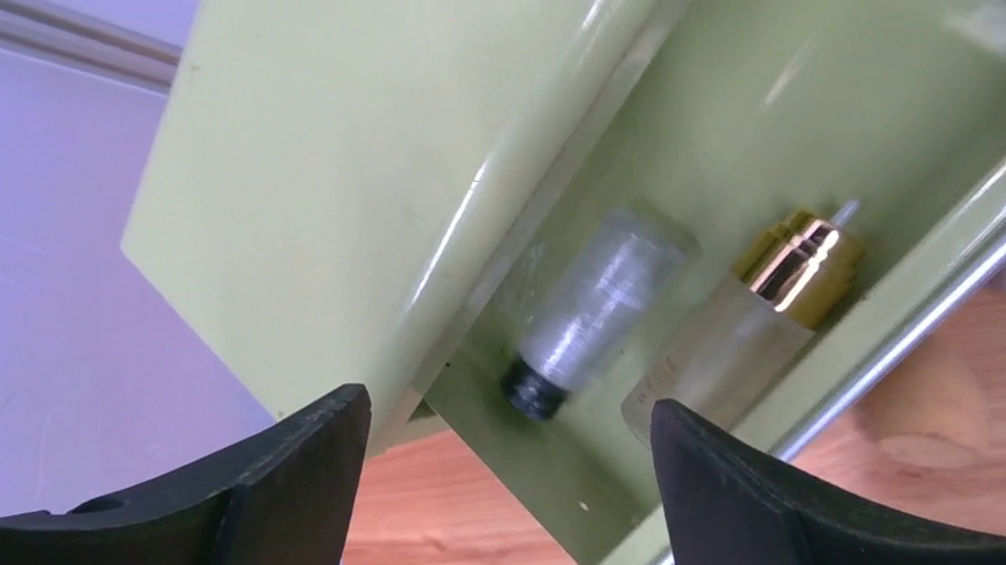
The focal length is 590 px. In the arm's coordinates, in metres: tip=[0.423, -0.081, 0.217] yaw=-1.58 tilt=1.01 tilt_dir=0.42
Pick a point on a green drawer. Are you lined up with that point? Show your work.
Green drawer: pixel (687, 163)
Spot straight below the gripper: (640, 385)
Offset right in the picture ~ 0.010 m
Offset up in the picture ~ 0.089 m
Picture right, in the arm's axes = (cos(yaw), sin(yaw)) = (cos(-1.58), sin(-1.58)) = (-0.009, -1.000)
Picture up, in the arm's axes = (-sin(yaw), cos(yaw)) = (1.000, -0.009)
Move = offset right * picture right + offset up * picture up = 0.010 * (-0.009, -1.000) + 0.089 * (1.000, -0.009) = (0.089, -0.011) m
Goal = tip + move = (0.423, -0.081) + (0.089, -0.011) = (0.512, -0.092) m
Distance to move = sqrt(0.089**2 + (-0.011)**2) = 0.090 m
Lined up (within 0.02 m)? 0.090 >= 0.02, so no
